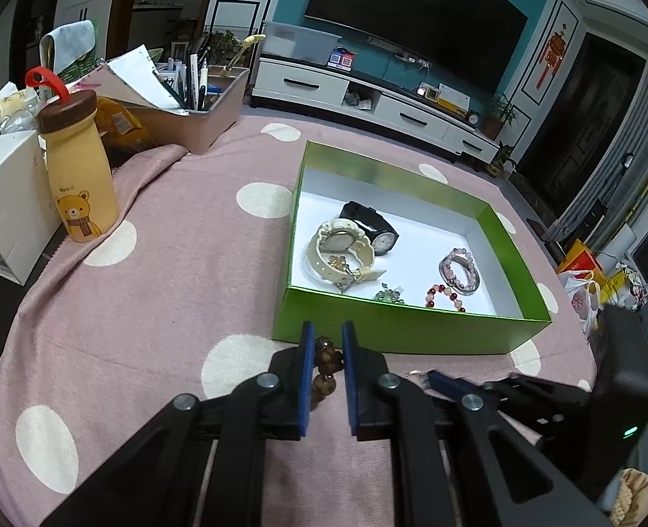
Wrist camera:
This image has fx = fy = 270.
> Can you tell me whether the black watch or the spot at pixel (342, 421) is closer to the camera? Format: JSON
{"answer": "spot at pixel (342, 421)"}
> Depth to the spot at pixel (473, 301), please. (Unit: metres) Format: JSON
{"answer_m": 0.299}
> What's the z-distance of the dotted pink cloth at (150, 289) from the camera? (Unit: metres) Format: JSON
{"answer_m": 0.196}
> Does the spot at pixel (408, 79) or the spot at pixel (271, 61) sit farther from the camera? Format: JSON
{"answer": "spot at pixel (408, 79)"}
> Any green box in view? Format: JSON
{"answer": true}
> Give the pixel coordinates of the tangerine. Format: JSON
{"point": null}
